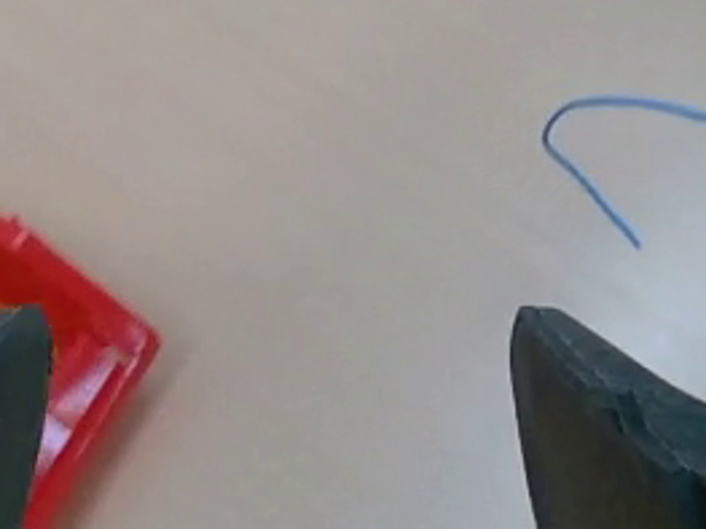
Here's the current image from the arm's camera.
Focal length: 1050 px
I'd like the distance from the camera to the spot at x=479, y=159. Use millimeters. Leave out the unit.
436

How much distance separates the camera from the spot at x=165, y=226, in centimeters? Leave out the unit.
43.3

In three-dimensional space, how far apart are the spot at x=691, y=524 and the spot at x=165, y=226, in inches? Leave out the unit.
14.6

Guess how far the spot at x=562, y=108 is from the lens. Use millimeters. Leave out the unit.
444

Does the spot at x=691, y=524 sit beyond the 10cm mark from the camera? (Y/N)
N

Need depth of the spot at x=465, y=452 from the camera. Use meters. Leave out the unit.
0.381

